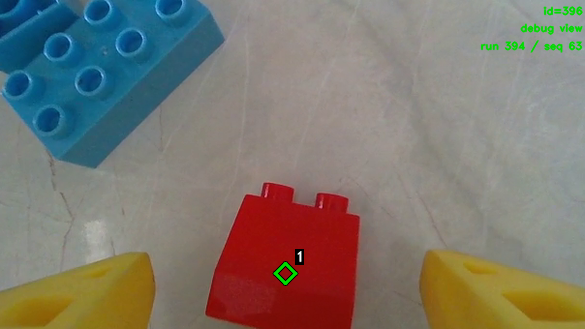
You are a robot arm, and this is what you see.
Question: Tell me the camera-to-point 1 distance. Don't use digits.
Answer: Nine centimetres

